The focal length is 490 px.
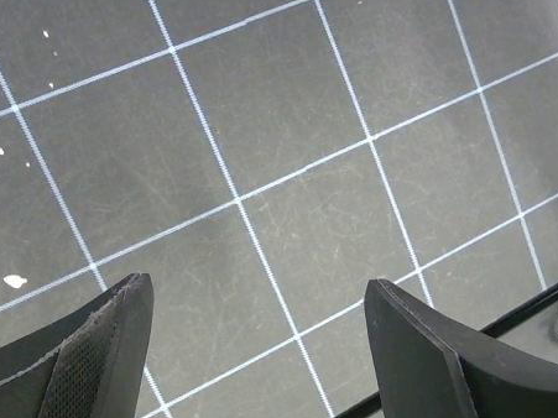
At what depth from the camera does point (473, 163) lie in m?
0.390

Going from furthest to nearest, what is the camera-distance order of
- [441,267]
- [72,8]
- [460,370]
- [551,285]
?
[551,285] → [441,267] → [72,8] → [460,370]

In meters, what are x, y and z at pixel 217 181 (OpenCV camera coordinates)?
(-0.042, -0.019, 0.332)

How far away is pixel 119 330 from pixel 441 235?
1.039 feet

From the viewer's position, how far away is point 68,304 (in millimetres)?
308

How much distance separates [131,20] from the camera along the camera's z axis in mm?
314

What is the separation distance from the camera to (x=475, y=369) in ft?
0.243

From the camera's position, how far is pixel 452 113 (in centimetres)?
38.3

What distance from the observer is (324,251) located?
0.356 m

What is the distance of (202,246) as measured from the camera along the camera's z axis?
331 millimetres

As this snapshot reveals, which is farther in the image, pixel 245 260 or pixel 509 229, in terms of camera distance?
pixel 509 229

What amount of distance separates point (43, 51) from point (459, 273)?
13.35 inches

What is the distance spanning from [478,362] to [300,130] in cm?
28.3

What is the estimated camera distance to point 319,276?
0.356 metres

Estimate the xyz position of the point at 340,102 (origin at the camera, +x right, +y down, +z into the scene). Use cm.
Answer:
(4.5, -7.7, 35.6)

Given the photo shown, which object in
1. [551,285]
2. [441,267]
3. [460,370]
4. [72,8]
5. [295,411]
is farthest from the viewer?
[551,285]

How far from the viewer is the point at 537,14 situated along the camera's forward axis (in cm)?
40.2

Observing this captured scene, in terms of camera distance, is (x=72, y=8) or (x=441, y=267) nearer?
(x=72, y=8)

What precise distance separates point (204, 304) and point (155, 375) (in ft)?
0.190

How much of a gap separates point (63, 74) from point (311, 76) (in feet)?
0.539

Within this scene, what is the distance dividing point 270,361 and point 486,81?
276mm

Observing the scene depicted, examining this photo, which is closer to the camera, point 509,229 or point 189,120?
point 189,120

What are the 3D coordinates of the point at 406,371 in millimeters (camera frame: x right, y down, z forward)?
(28, 36, 107)
